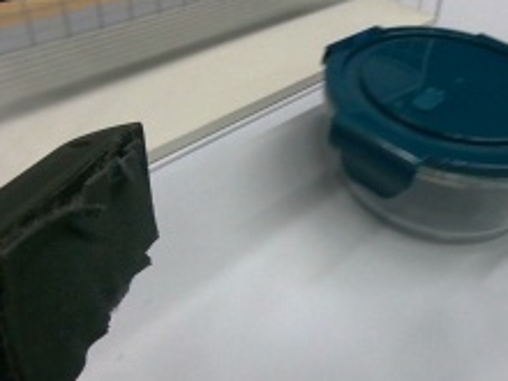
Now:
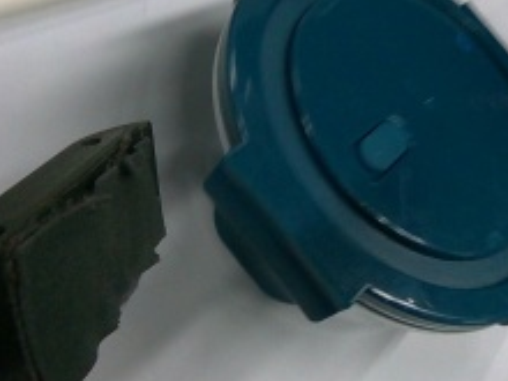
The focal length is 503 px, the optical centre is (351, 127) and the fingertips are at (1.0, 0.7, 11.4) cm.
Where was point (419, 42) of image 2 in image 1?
[446, 56]
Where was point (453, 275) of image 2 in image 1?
[496, 151]
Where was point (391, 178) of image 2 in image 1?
[436, 113]
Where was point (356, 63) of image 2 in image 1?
[403, 72]
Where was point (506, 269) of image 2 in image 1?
out of view
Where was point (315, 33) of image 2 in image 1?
[374, 64]
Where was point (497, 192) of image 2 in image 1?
out of view
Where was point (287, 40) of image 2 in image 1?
[358, 71]
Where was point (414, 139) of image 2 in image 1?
[449, 96]
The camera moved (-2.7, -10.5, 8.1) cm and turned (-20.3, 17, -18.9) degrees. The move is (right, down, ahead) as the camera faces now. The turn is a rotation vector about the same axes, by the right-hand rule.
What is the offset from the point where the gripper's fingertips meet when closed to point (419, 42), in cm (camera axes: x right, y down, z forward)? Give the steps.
In image 1: (446, 56)
Lens distortion: small
Without the rotation = (446, 56) rotated by (20.3, -17, 18.9) degrees = (350, -124)
Disparity in y = -124 - 42 = -166 px
Pixels from centre = -124 - 127 = -251 px
Depth = (focal length * move down - pixels from centre * move ahead) / disparity = (503 * (-10.5) - (-251) * 8.1) / (-166) = (-5281.5 - (-2033.1)) / (-166) = -3248.4 / (-166) = 19.6 cm
Right of the camera = (x - centre x) * depth / focal length = (419 - 351) * 19.6 / 503 = 2.6 cm
Down from the camera = (y - centre y) * depth / focal length = (42 - 127) * 19.6 / 503 = -3.3 cm
From the fingertips = (right, down, depth) - fingertips = (2.6, -3.3, 19.6) - (1.0, 0.7, 11.4) = (1.6, -4.0, 8.2) cm
Would the fingertips close on that exact spot? no
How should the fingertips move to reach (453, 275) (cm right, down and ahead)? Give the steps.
In image 1: (496, 151)
Lens distortion: small
Without the rotation = (496, 151) rotated by (20.3, -17, 18.9) degrees = (361, -6)
Disparity in y = -6 - 275 = -281 px
Pixels from centre = -6 - 127 = -133 px
Depth = (focal length * move down - pixels from centre * move ahead) / disparity = (503 * (-10.5) - (-133) * 8.1) / (-281) = (-5281.5 - (-1077.3)) / (-281) = -4204.2 / (-281) = 15.0 cm
Right of the camera = (x - centre x) * depth / focal length = (453 - 351) * 15.0 / 503 = 3.0 cm
Down from the camera = (y - centre y) * depth / focal length = (275 - 127) * 15.0 / 503 = 4.4 cm
From the fingertips = (right, down, depth) - fingertips = (3.0, 4.4, 15.0) - (1.0, 0.7, 11.4) = (2.0, 3.7, 3.6) cm
Would the fingertips close on that exact spot? no
